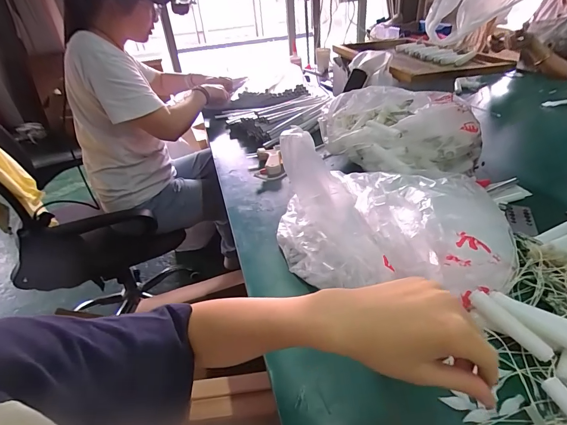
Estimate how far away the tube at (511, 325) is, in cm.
37.4
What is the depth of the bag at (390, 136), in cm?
70.4
